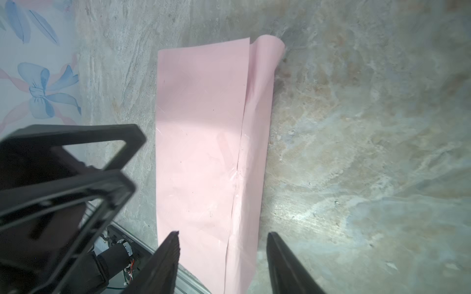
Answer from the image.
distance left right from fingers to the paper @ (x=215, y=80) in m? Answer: It's 0.006 meters to the left.
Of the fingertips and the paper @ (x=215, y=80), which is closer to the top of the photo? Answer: The paper @ (x=215, y=80) is nearer the top of the photo than the fingertips.
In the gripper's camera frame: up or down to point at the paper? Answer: Camera frame says up.
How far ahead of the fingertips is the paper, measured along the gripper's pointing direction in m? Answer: Approx. 0.117 meters.
